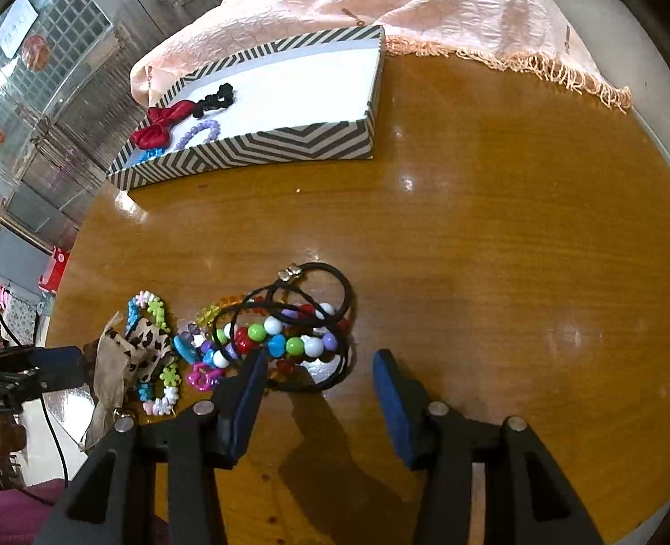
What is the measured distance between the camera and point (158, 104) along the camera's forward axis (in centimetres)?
30.1

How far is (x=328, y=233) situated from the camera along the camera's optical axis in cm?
16.9

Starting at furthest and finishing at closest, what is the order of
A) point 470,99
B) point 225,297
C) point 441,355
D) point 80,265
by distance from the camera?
1. point 80,265
2. point 470,99
3. point 225,297
4. point 441,355

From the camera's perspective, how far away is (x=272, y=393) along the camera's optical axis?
0.135m

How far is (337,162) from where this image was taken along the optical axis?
193mm

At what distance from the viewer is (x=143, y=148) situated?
0.271 meters

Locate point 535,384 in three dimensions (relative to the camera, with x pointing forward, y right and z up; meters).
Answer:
(0.104, 0.103, -0.055)

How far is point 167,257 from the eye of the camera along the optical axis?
0.652 ft

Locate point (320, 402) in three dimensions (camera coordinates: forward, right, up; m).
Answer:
(0.128, -0.007, -0.065)

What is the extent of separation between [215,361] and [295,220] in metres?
0.101

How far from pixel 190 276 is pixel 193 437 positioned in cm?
14.8

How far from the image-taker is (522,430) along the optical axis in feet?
0.196

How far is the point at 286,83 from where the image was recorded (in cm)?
26.6

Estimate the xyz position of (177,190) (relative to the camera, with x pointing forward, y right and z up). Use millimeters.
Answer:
(236, -156, 84)

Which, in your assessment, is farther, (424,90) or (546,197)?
(424,90)

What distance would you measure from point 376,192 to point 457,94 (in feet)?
0.498

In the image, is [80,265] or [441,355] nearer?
[441,355]

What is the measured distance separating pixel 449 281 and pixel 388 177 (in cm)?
8.2

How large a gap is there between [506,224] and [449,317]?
0.230 ft

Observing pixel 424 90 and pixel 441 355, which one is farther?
pixel 424 90

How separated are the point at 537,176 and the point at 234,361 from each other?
9.11 inches

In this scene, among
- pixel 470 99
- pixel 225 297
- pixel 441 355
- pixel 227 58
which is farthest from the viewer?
pixel 227 58

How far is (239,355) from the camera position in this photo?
136mm
